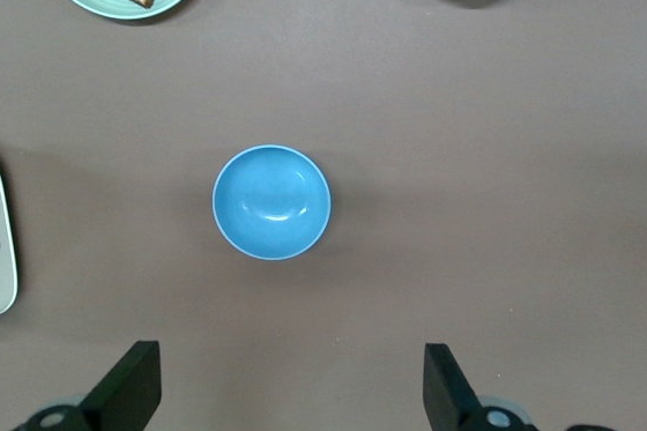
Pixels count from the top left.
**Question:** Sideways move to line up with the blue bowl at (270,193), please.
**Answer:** left by 0.053 m

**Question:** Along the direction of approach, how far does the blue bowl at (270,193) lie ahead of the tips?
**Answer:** approximately 0.387 m

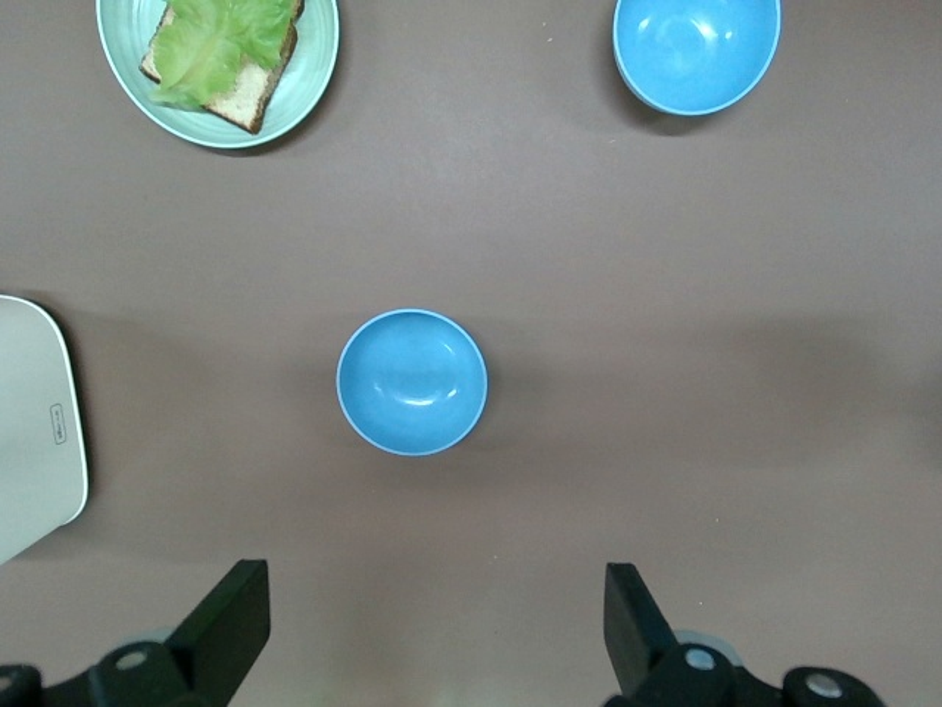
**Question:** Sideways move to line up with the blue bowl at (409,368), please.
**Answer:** left by 0.053 m

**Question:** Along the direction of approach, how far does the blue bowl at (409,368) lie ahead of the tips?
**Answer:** approximately 0.386 m

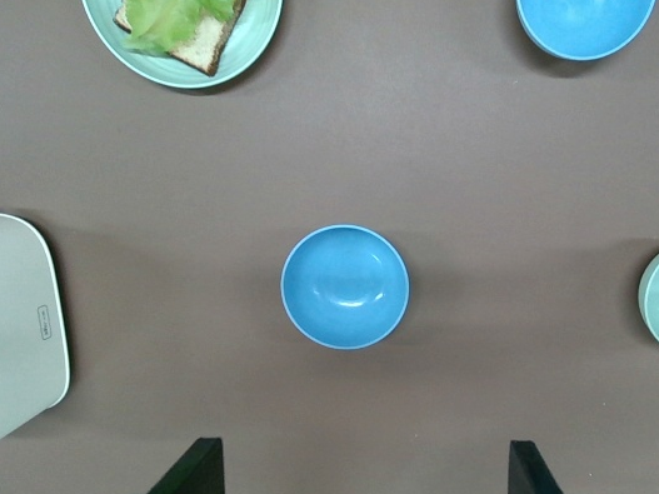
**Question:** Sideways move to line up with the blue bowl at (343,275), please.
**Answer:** left by 0.053 m

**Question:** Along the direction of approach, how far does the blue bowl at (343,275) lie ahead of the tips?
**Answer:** approximately 0.386 m

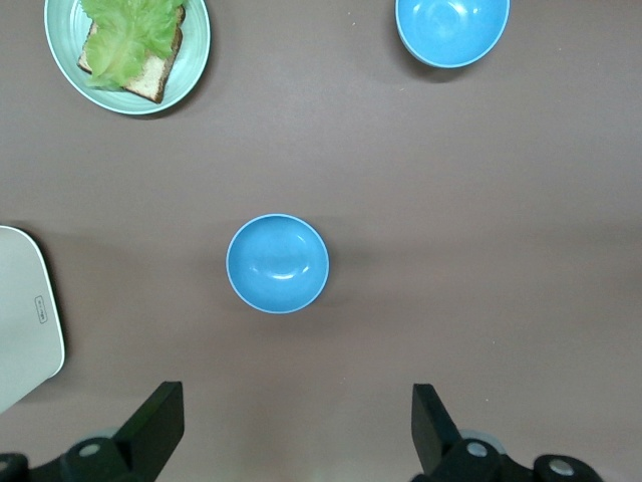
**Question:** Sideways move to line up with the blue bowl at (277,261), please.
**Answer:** left by 0.056 m

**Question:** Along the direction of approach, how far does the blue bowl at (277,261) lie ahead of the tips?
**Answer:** approximately 0.387 m

